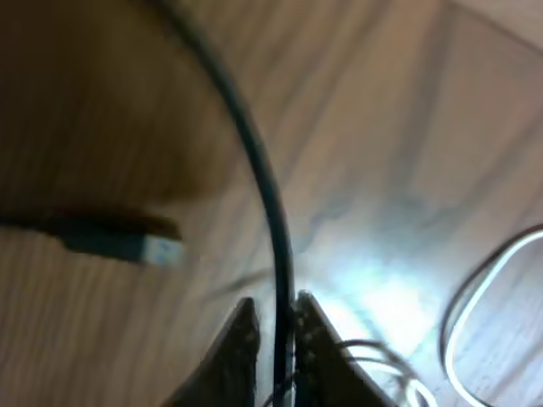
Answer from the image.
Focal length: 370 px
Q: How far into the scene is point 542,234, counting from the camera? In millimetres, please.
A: 161mm
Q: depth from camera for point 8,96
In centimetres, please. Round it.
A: 12cm
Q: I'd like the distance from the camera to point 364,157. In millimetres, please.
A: 140mm
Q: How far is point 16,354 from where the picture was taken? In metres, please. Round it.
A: 0.13m
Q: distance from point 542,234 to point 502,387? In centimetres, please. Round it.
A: 8cm
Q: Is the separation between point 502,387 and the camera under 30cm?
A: Yes
